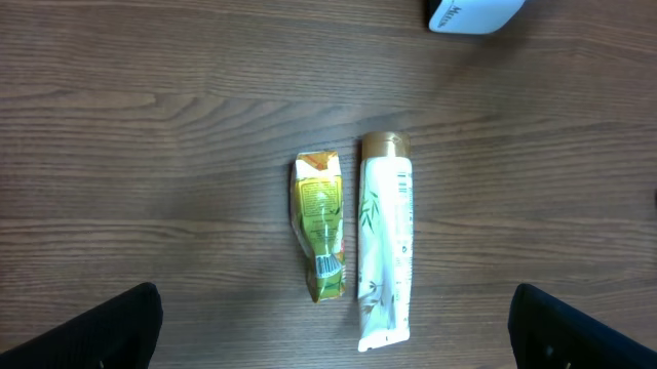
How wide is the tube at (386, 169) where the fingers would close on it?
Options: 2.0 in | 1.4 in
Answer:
2.0 in
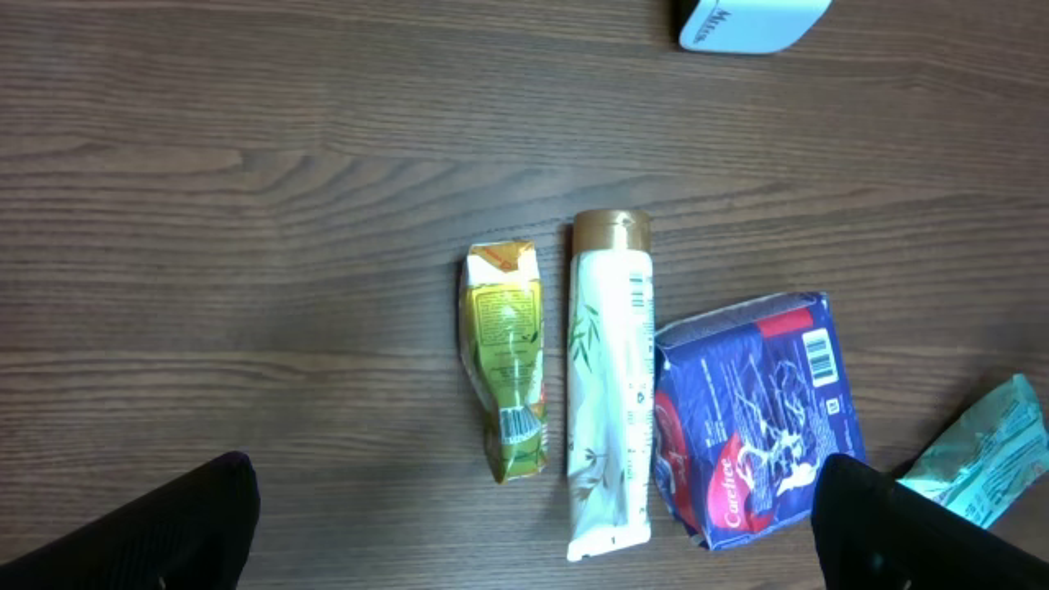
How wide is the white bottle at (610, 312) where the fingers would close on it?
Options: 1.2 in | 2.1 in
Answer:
2.1 in
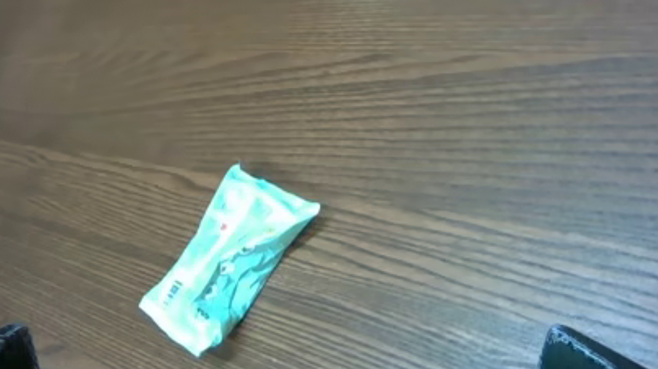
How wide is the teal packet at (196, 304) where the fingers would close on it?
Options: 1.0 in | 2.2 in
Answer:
2.2 in
